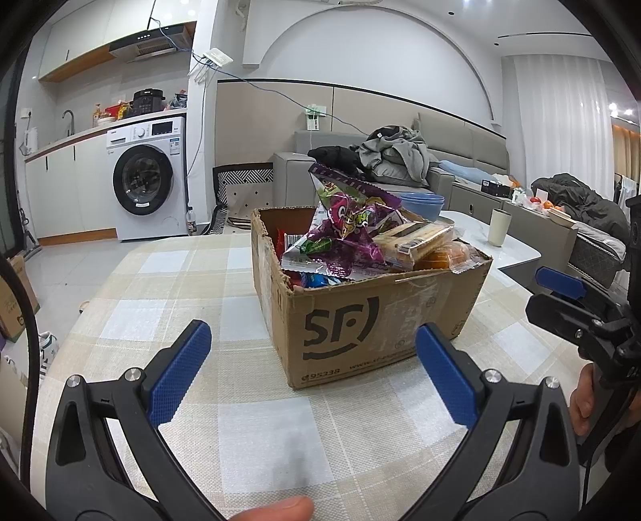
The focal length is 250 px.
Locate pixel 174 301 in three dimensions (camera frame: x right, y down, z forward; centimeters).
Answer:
(-21.6, 7.5, 33.5)

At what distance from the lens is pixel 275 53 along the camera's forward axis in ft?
6.071

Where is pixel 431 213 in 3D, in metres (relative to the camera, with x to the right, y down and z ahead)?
(0.524, -0.177, 0.984)

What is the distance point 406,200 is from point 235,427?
3.433 ft

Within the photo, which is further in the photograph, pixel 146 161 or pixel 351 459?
pixel 146 161

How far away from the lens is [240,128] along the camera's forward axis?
6.925ft

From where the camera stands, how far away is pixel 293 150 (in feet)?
7.587

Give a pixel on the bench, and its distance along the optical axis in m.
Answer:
(180, 281), 0.389 m

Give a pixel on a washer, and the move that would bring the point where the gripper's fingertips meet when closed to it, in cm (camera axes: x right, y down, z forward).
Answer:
[148, 180], offset (-136.2, -64.0, 152.0)

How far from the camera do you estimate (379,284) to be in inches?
7.21

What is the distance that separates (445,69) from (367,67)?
1280mm

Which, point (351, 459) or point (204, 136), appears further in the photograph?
point (204, 136)

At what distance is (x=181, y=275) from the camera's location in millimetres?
409

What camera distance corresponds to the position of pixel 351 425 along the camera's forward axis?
0.187 m

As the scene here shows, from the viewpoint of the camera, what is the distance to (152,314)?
0.981 ft

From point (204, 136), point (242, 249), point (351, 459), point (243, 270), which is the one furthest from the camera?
point (204, 136)

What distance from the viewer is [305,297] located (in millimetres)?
169

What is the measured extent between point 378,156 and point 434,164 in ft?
1.959

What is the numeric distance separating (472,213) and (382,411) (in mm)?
1845
